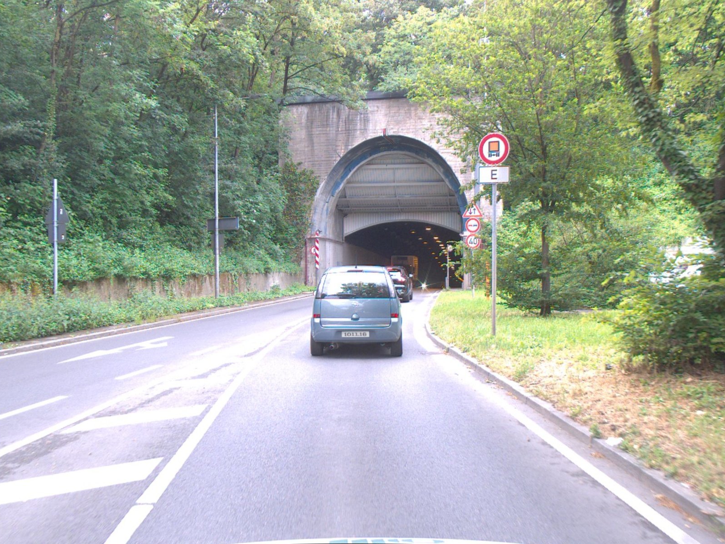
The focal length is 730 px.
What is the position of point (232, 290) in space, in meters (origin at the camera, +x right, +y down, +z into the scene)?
(-6.14, 0.83, 34.40)

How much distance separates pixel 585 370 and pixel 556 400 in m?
1.76

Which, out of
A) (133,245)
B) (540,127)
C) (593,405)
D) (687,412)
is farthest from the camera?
(133,245)

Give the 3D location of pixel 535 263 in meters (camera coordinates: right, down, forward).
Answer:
(4.86, -0.22, 20.61)

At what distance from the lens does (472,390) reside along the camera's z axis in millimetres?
9583

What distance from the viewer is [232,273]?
34.6m

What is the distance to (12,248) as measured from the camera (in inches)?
745

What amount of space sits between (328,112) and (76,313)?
118 feet

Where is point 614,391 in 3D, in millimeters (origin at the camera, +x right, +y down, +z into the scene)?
(2742, 1235, 8021)

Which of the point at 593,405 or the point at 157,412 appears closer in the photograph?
the point at 593,405

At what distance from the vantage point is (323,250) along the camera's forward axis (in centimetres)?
5266

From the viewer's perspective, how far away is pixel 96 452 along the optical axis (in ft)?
20.6

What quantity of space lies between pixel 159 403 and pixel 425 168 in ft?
154

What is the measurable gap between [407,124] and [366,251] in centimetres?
2518

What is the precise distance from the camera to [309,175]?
51.5m

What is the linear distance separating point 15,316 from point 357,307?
8.06m

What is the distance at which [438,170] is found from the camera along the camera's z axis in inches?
2054

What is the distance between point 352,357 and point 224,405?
4925 millimetres

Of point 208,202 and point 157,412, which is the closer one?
point 157,412

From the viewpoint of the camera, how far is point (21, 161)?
20062 millimetres

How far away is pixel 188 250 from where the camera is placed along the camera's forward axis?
3208 cm

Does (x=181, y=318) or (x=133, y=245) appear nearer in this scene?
(x=181, y=318)

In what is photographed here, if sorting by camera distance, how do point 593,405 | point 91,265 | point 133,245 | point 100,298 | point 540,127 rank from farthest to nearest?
point 133,245
point 91,265
point 100,298
point 540,127
point 593,405
